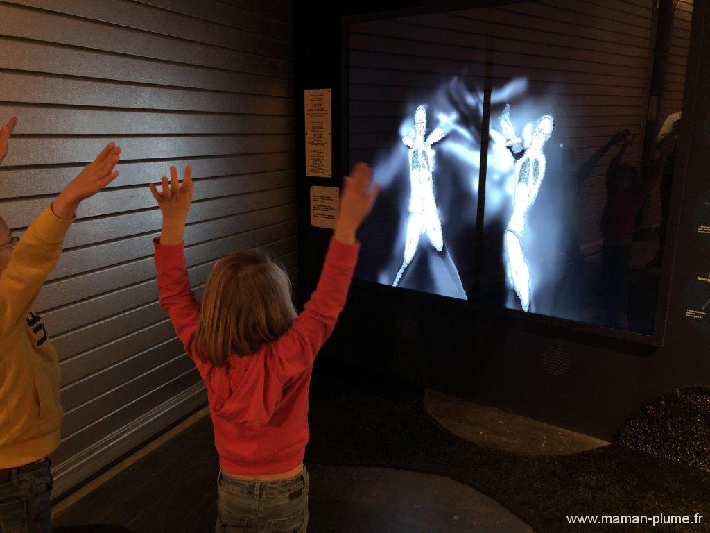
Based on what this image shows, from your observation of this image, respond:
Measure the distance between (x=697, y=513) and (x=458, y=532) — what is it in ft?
3.80

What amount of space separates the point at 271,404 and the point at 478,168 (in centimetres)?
240

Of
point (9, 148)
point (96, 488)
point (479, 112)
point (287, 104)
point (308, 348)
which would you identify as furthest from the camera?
point (287, 104)

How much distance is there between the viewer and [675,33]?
8.66 ft

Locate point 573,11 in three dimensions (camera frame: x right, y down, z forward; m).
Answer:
(1.20, -1.40, 2.95)

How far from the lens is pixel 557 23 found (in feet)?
9.85

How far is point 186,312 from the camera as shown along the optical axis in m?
1.57

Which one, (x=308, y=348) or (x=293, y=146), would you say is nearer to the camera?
(x=308, y=348)

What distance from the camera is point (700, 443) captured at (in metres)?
2.89

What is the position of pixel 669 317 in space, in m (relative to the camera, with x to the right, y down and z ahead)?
(1.69, 0.27, 2.88)

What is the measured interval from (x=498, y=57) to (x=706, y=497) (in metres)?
2.60

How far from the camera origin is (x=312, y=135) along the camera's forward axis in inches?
159

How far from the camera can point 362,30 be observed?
3.64m

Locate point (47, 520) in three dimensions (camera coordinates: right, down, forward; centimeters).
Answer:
(-92, 76, 160)

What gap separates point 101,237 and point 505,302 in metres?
2.37

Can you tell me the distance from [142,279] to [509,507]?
7.56 feet

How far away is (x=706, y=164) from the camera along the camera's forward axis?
2.68 meters

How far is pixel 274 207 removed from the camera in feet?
13.3

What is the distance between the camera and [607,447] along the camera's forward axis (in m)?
3.11

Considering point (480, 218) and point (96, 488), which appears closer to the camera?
point (96, 488)

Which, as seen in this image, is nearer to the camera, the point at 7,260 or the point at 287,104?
the point at 7,260

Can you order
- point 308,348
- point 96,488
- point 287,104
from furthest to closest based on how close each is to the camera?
point 287,104 → point 96,488 → point 308,348

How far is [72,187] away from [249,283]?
1.52 feet
